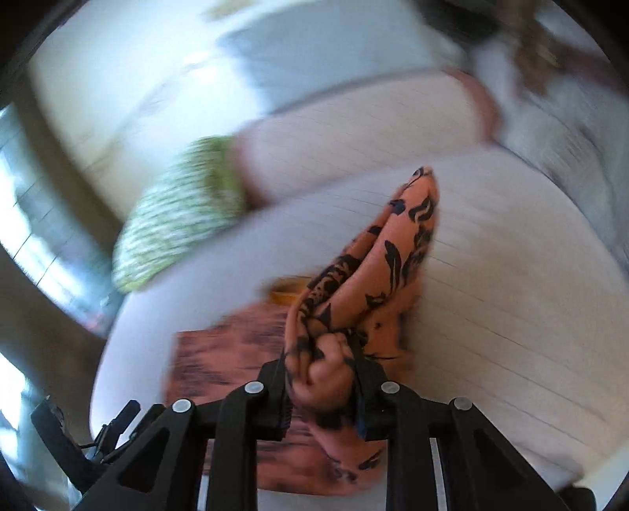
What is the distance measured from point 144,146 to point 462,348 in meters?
1.363

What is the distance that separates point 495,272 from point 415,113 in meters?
0.459

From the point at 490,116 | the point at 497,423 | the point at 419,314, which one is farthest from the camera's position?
the point at 490,116

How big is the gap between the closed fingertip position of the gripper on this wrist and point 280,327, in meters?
0.203

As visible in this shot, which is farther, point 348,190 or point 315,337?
point 348,190

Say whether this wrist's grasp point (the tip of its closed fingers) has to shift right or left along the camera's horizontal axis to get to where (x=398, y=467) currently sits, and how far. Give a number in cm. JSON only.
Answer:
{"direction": "right", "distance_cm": 1.8}

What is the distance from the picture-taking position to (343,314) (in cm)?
10.3

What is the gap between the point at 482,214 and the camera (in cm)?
33.5

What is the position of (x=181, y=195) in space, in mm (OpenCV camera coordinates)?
(-387, -226, 574)

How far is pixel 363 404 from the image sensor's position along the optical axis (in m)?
0.070

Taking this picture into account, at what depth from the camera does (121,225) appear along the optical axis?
82.6 cm

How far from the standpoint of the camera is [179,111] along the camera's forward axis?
0.709 m

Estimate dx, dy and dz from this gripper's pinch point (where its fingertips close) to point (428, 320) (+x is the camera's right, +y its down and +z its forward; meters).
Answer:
(0.134, 0.020, 0.140)

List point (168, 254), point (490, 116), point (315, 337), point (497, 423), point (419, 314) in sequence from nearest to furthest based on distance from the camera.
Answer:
point (315, 337) → point (497, 423) → point (419, 314) → point (490, 116) → point (168, 254)

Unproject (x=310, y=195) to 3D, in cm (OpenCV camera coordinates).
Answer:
(-1.9, -20.4, 59.4)

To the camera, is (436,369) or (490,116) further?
(490,116)

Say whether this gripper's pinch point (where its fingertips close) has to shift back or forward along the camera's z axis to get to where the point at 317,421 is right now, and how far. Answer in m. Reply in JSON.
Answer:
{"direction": "back", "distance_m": 0.048}

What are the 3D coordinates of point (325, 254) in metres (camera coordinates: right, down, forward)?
(0.013, -0.037, 0.423)

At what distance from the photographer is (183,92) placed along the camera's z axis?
0.641m

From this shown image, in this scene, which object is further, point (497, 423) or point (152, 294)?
point (152, 294)

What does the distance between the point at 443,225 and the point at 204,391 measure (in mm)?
453

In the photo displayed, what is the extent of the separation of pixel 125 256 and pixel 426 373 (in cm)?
79.4

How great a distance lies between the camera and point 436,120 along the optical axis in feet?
1.535

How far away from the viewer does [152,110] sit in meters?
0.676

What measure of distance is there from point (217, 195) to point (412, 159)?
0.521 meters

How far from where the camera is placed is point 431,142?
0.501m

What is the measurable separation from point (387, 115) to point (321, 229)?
359mm
